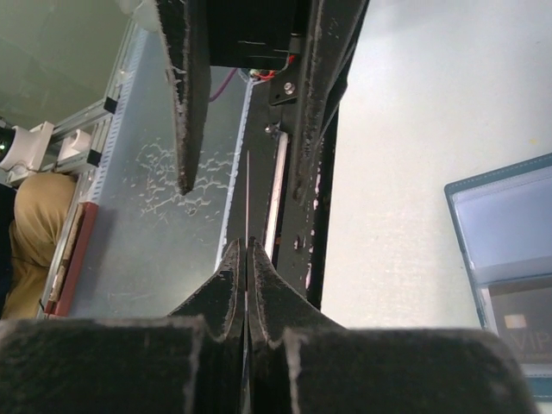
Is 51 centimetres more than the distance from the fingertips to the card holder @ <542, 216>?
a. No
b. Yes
b. Yes
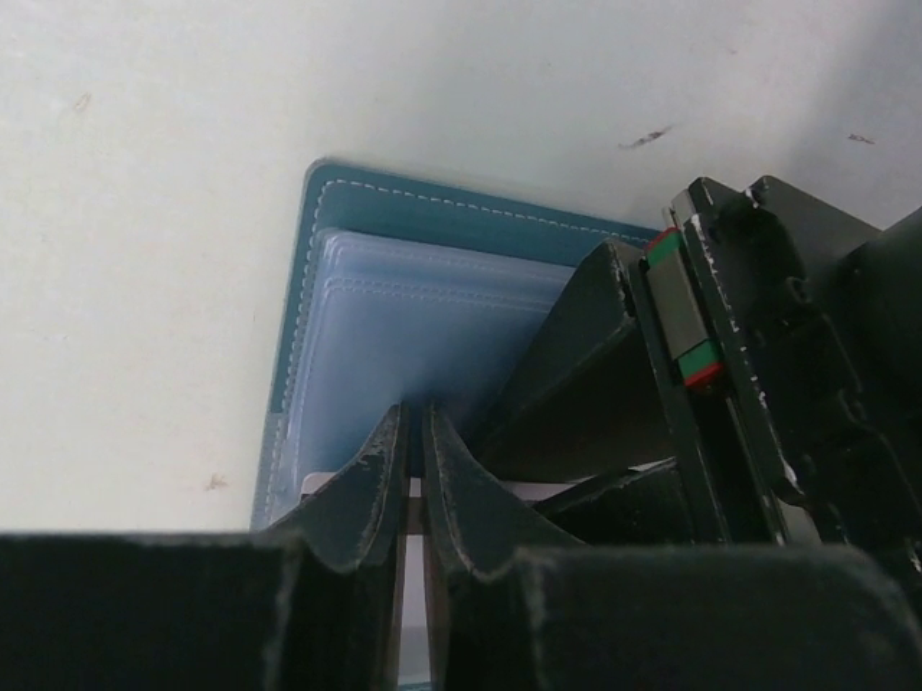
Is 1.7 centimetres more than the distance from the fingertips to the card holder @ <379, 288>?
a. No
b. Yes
a. No
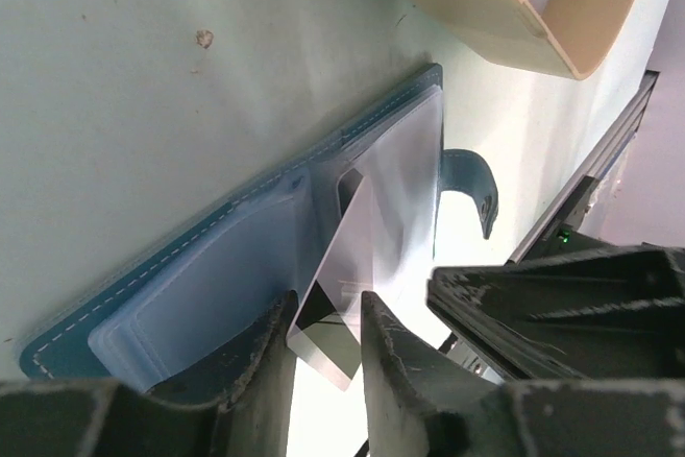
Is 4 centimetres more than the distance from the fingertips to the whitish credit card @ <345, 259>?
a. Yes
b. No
a. Yes
